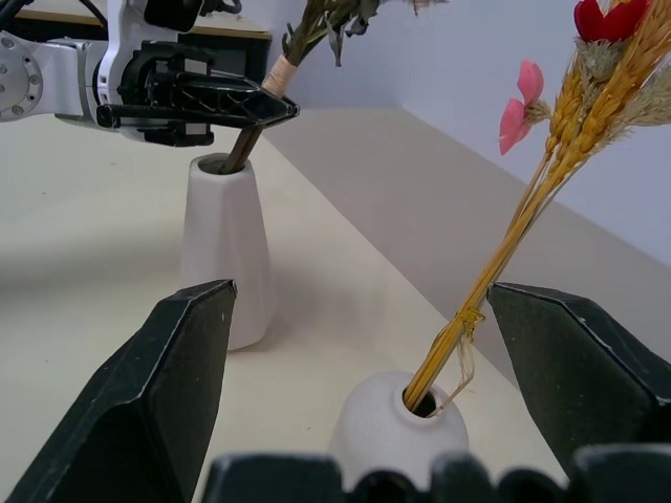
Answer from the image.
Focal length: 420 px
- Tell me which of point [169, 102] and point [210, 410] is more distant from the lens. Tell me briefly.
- Probably point [169, 102].
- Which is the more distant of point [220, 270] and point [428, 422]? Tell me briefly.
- Point [220, 270] is the more distant one.
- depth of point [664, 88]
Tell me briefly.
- Depth: 145 millimetres.
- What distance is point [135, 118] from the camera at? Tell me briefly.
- Roughly 245 millimetres from the viewpoint.
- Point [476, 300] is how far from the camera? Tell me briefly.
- 188 millimetres, roughly.
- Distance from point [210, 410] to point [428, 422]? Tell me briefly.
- 172 millimetres or so.
